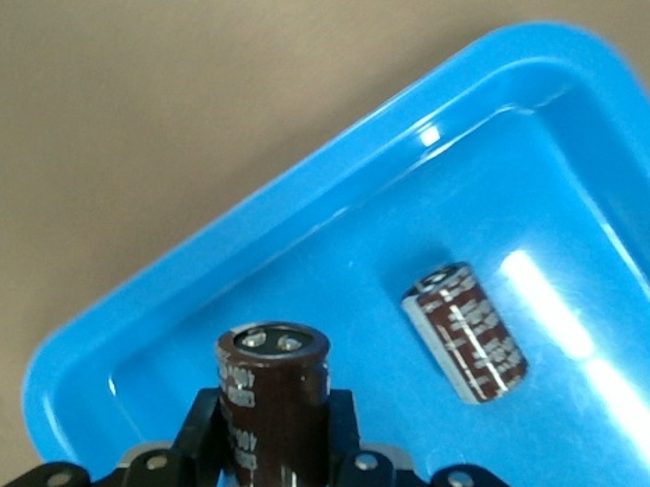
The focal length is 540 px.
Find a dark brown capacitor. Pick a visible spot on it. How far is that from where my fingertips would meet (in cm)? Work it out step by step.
Where the fingertips would meet: at (274, 439), depth: about 16.4 cm
Dark brown capacitor: at (447, 305), depth: about 19.2 cm
Forward = object depth - fingertip depth = 19.2 - 16.4 = 2.8 cm
Right of the fingertips: about 6.0 cm
Down from the fingertips: about -3.7 cm
Straight-line distance = sqrt(forward^2 + right^2 + down^2) = sqrt(2.8^2 + 6.0^2 + (-3.7)^2) = 7.6 cm
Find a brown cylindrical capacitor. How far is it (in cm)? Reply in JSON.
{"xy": [273, 369], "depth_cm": 13.1}
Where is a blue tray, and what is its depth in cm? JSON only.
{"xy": [528, 163], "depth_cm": 21.3}
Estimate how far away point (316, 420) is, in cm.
13.7
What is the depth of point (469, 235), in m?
0.22
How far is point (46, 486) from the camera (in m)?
0.11
